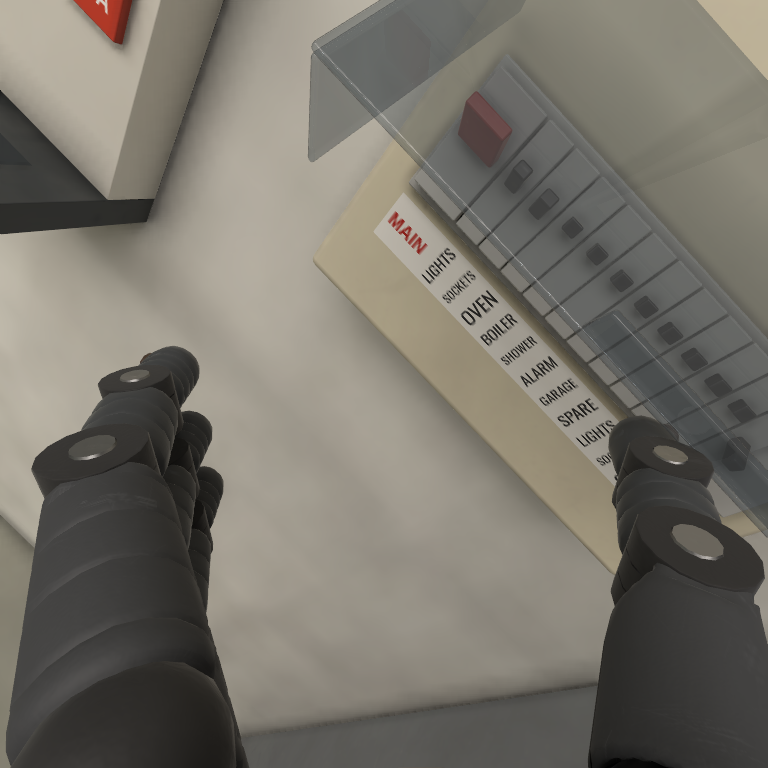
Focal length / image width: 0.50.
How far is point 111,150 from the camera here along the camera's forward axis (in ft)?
1.10

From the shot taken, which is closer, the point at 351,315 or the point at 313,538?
the point at 351,315

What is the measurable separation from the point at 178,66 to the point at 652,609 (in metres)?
0.43

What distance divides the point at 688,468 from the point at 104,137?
0.45 metres

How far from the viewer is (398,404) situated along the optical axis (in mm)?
393

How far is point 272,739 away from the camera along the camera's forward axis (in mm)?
869

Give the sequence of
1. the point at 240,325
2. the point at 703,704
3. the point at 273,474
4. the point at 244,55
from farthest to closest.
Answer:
the point at 273,474 > the point at 240,325 > the point at 244,55 > the point at 703,704

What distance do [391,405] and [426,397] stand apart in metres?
0.04

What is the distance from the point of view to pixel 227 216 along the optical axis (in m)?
0.38

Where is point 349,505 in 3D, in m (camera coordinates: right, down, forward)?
(-0.042, 0.147, 0.482)

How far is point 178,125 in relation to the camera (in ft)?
1.16

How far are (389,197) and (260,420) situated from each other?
326 millimetres

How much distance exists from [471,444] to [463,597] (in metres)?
0.22

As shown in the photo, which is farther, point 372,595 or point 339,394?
point 372,595

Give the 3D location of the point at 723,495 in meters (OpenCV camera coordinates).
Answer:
(0.196, 0.064, 0.230)

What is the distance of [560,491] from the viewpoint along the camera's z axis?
0.28 m

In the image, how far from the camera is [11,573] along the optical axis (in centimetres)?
95.8

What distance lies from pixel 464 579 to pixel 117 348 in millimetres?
531

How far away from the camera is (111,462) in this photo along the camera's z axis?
2.64 inches

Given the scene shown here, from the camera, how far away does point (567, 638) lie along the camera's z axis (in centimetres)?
43.4

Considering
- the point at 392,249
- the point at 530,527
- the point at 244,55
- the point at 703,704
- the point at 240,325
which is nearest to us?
the point at 703,704

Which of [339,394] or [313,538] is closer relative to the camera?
[339,394]

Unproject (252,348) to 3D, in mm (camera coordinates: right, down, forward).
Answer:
(-145, -39, 437)
